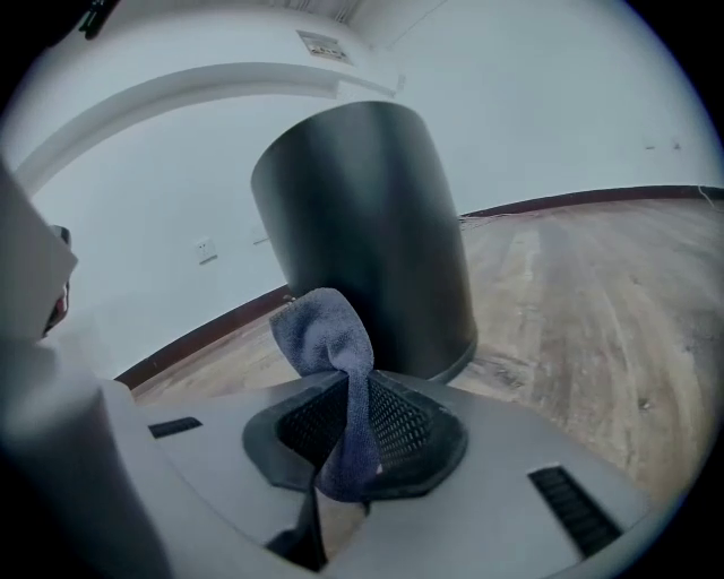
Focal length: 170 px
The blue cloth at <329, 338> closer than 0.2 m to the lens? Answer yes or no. yes
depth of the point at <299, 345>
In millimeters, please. Close to 108 mm.
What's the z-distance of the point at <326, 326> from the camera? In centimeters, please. 10.6 cm from the camera.
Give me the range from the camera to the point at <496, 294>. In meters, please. Looks like 0.247 m.
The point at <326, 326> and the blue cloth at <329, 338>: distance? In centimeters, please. I get 0.8 cm.
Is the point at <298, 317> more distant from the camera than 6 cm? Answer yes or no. yes
